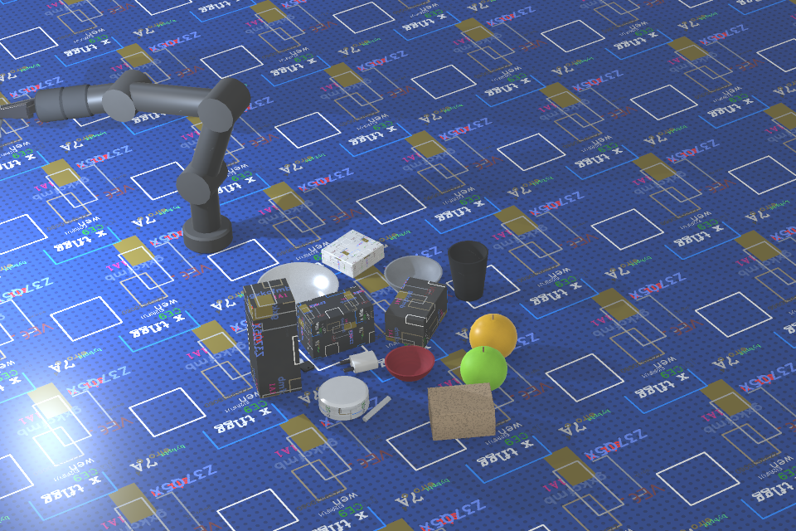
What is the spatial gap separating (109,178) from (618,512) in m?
1.36

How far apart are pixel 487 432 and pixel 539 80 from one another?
3.714 feet

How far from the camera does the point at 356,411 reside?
411.4 centimetres

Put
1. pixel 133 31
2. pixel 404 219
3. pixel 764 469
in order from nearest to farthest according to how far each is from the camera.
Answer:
pixel 764 469 < pixel 404 219 < pixel 133 31

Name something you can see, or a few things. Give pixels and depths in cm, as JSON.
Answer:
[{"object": "box", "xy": [416, 312], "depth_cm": 426.3}]

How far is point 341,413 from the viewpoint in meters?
4.11

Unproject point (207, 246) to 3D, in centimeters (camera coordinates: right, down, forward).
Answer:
(-34.9, -3.6, 451.8)

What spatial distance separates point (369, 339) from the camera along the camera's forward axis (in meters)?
4.29

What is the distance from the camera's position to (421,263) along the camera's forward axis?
445.2 centimetres

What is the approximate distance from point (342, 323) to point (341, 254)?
25.1 centimetres

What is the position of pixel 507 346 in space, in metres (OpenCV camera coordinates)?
(0.188, 0.138, 4.201)

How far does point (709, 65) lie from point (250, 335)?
134.1 cm

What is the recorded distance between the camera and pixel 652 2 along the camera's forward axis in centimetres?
522.2

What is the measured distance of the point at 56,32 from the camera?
5216mm

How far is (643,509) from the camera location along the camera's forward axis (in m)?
3.91

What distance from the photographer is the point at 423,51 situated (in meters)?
5.09

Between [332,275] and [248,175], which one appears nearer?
[332,275]

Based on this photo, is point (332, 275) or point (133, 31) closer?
point (332, 275)
